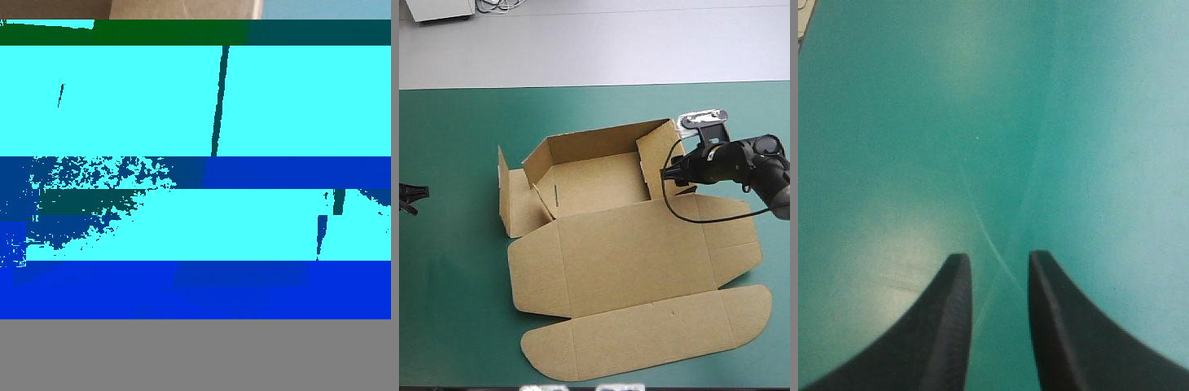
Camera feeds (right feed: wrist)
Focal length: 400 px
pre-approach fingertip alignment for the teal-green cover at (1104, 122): right: 6.5 centimeters / up: 1.6 centimeters
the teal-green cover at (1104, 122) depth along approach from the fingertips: 13.4 centimeters
